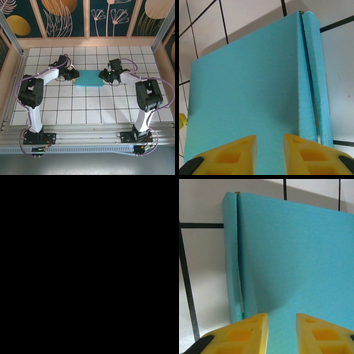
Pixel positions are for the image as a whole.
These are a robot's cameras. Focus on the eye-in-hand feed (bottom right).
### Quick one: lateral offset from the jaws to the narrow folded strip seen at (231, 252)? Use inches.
1.4 inches to the left.

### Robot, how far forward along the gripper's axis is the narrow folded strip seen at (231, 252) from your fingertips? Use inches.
About 1.2 inches.

